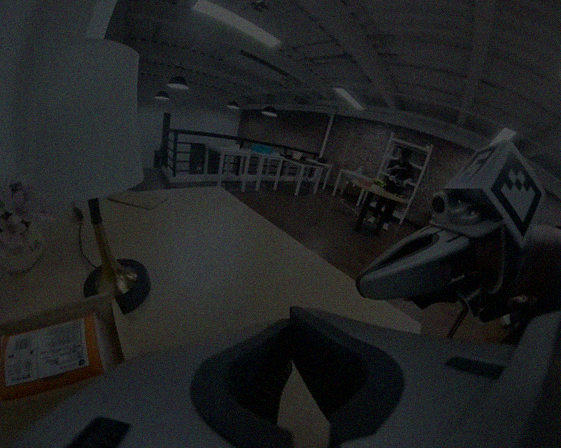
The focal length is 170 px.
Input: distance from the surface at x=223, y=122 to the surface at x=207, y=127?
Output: Approx. 0.67 metres
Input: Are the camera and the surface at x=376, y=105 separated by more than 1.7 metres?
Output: Yep
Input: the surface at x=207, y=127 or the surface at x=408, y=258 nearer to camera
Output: The surface at x=408, y=258
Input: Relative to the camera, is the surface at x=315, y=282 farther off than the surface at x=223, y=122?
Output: Nope
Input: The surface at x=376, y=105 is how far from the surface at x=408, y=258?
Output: Approx. 5.66 metres
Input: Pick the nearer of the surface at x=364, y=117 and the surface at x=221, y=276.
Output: The surface at x=221, y=276
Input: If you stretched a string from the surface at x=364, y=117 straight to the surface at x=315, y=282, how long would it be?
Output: Approx. 5.52 metres
